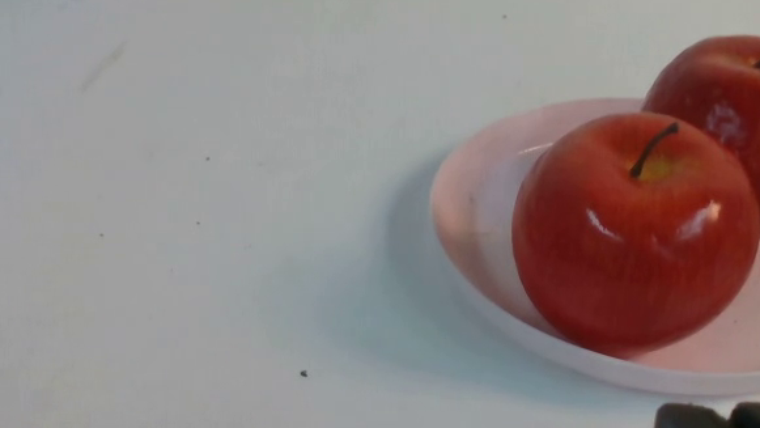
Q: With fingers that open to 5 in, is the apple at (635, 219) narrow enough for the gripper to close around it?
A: yep
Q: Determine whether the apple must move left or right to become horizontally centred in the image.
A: left
